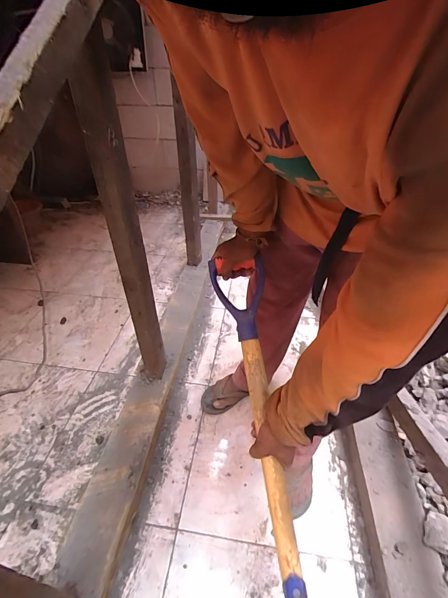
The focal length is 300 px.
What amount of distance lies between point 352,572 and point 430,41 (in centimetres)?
90.2

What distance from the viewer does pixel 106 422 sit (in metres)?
0.929

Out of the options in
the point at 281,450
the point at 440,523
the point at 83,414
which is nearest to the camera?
the point at 281,450

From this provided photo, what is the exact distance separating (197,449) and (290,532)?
0.415 metres

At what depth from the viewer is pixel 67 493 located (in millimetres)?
783

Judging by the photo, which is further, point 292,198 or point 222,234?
point 222,234

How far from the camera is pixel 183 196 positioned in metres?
1.175

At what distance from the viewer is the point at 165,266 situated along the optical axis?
1.621 metres

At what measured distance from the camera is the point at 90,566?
60.6 cm

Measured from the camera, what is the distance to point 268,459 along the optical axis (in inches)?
20.38

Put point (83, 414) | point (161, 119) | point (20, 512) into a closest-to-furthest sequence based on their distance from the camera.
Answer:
point (20, 512)
point (83, 414)
point (161, 119)

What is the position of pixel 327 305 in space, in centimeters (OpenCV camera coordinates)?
(19.1, 1.1, 55.0)

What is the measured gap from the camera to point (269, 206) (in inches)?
20.90

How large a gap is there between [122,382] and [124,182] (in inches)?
28.10

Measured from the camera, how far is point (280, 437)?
0.451 metres

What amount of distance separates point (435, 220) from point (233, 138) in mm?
310

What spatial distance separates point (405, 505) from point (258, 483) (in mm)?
338

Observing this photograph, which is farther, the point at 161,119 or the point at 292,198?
the point at 161,119

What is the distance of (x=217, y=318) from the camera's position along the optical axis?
1.296m

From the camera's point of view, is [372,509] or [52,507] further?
[52,507]

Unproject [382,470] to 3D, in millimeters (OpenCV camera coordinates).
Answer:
(392, 424, 737)

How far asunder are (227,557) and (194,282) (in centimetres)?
94.0

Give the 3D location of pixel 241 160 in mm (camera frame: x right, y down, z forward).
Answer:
(27, -207, 445)
